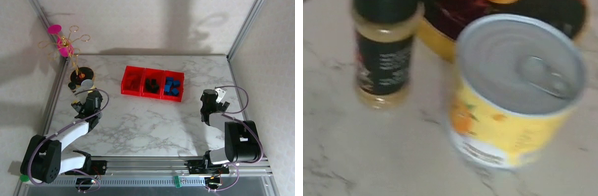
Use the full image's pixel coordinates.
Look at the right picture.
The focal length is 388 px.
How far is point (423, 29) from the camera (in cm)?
30.0
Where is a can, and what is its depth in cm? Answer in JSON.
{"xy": [516, 89], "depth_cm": 20.7}
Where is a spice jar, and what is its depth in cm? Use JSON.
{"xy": [384, 23], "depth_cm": 20.1}
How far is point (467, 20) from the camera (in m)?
0.30
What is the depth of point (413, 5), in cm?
20.0
